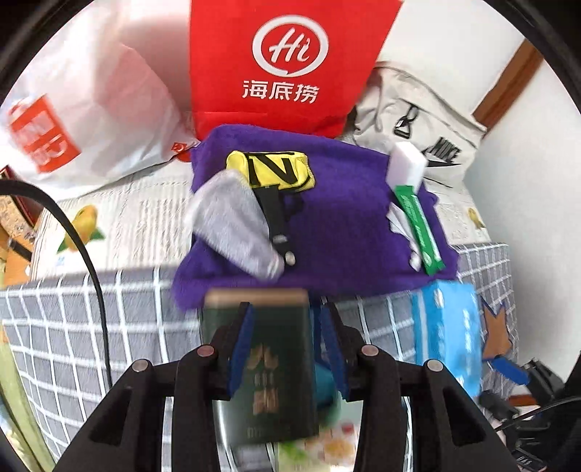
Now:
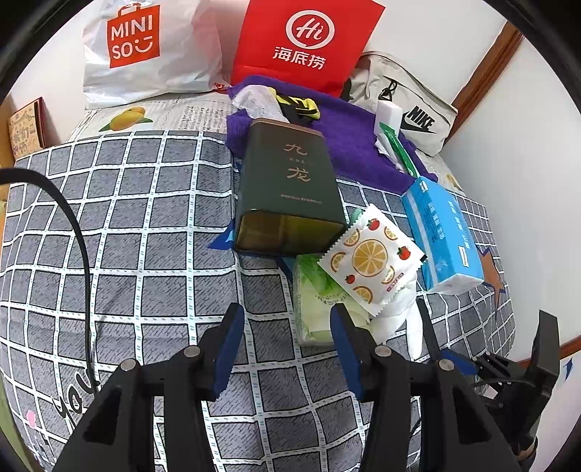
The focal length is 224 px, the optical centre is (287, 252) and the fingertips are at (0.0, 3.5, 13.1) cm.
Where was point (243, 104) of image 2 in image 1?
[198, 225]
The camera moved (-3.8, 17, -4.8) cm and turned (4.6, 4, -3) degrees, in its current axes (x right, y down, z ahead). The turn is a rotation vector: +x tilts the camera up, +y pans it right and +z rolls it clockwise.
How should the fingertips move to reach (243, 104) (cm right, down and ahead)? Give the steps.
In image 1: (198, 225)
Lens distortion: too large to triangulate
Depth ≈ 22.8 cm
Right of the camera ≈ -5.3 cm
Down from the camera ≈ -18.3 cm
Offset = (right, down, depth) - fingertips = (-5.3, -18.3, 22.8) - (0.0, 3.5, 13.1) = (-5.3, -21.8, 9.7) cm
Between the fingers? no
